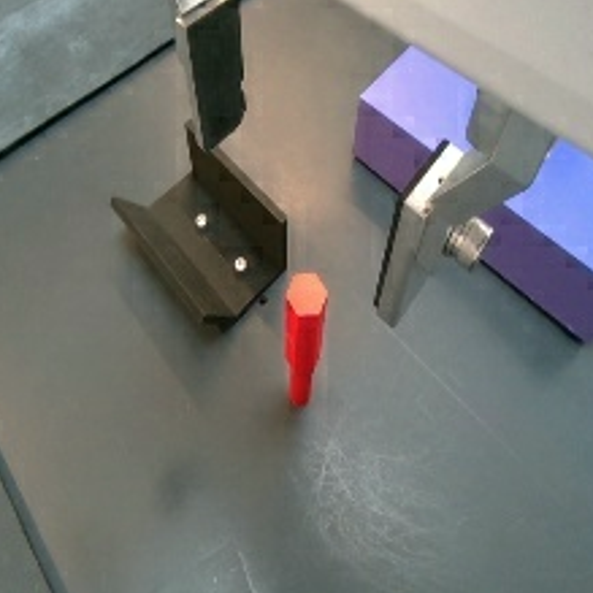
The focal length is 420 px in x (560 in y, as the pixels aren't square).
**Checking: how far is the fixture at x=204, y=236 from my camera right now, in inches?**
Approximately 14.2 in

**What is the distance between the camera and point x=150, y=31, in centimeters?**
Approximately 46.6 cm

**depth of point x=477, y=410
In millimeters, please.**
Approximately 311 mm

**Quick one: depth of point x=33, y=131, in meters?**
Approximately 0.411 m

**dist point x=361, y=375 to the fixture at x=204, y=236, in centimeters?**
Approximately 15.7 cm

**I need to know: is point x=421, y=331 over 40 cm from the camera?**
No

